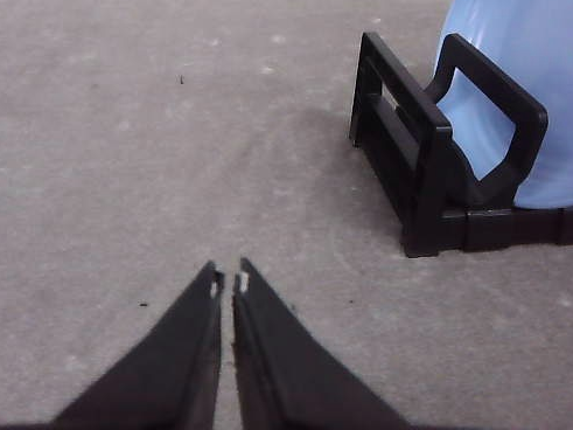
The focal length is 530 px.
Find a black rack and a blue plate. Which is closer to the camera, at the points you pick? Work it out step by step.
Black rack: at (449, 208), depth ~ 27.8 cm
Blue plate: at (519, 4), depth ~ 34.2 cm
Comparison: 27.8 < 34.2
Answer: black rack
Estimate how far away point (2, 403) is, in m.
0.218
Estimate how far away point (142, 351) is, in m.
0.084
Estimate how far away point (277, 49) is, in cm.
51.3
